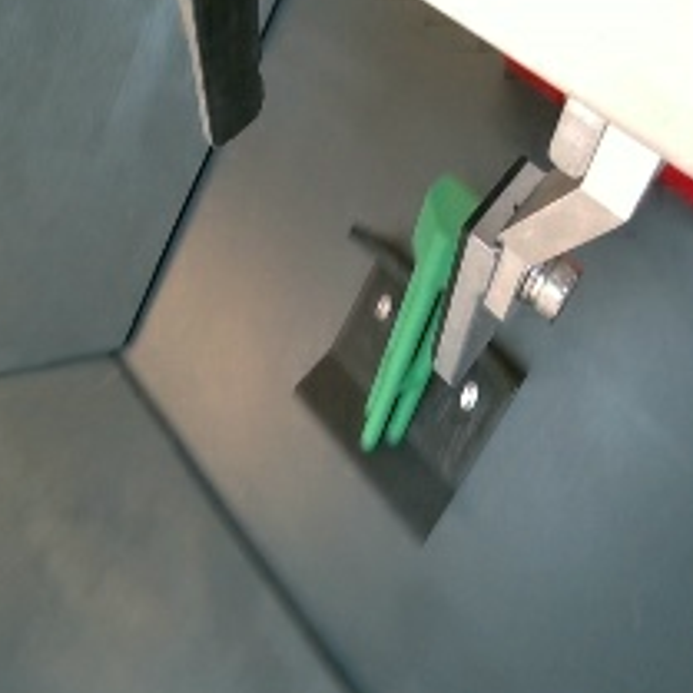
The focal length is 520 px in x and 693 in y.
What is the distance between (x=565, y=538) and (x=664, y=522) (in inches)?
2.21

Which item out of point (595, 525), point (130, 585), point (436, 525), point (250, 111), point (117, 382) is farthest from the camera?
point (117, 382)

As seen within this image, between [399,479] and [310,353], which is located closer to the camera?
[399,479]

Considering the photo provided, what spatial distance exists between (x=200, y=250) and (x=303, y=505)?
0.189 m

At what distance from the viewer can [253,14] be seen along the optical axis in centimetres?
14.3

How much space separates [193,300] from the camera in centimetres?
45.6

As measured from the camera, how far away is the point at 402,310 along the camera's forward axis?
306 millimetres

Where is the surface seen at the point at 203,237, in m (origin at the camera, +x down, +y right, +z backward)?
(-0.073, -0.127, -0.450)

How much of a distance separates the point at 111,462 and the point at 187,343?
10.3 centimetres

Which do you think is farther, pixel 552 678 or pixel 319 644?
pixel 319 644

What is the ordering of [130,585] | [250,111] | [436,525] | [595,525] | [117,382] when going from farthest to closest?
1. [117,382]
2. [130,585]
3. [436,525]
4. [595,525]
5. [250,111]

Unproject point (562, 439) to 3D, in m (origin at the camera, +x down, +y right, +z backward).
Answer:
(0.045, 0.139, -0.347)

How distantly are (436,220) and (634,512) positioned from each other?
197 millimetres

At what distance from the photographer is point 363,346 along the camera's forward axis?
0.389 meters

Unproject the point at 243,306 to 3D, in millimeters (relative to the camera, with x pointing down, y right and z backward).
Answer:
(-26, -88, -436)

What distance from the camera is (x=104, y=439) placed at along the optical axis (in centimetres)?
45.4

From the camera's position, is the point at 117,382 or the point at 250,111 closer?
the point at 250,111

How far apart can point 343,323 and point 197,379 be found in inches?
5.88

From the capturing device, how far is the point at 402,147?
0.380m

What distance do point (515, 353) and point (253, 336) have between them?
0.679 ft

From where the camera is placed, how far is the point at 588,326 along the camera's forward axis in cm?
33.9

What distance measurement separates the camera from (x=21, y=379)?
469 mm

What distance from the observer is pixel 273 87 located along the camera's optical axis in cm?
41.9
